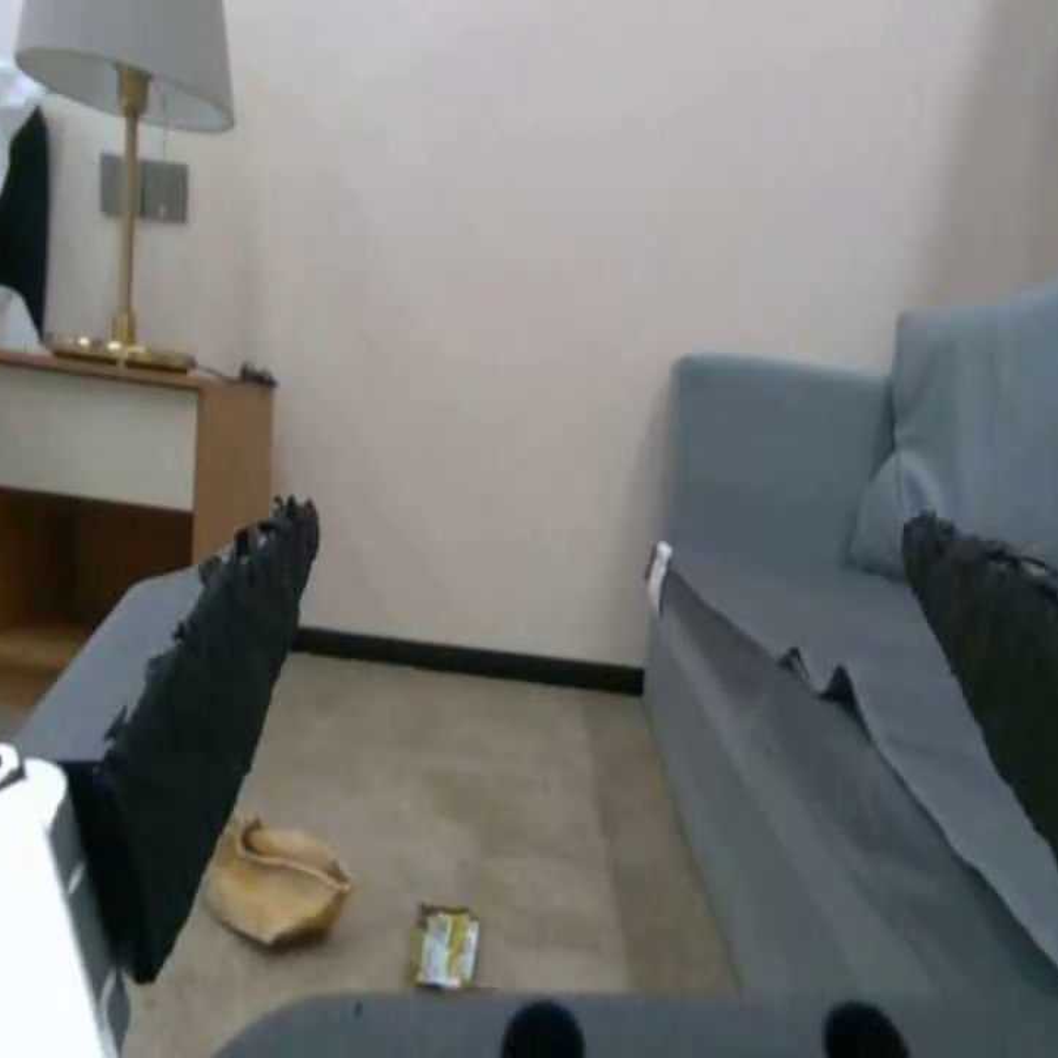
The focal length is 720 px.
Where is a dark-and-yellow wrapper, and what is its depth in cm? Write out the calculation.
Position in the image: (448, 947)
Edges: (412, 944), (478, 951)
Apparent size = √((478 − 412)² + (951 − 944)²) = 66 px
Physical size ≈ 7.4 cm
Depth = focal length × physical size ÷ apparent size = 720 × 7.4 ÷ 66 = 80.7 cm
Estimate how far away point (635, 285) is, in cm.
155.6
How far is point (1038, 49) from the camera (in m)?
1.516
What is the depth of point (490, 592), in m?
1.606
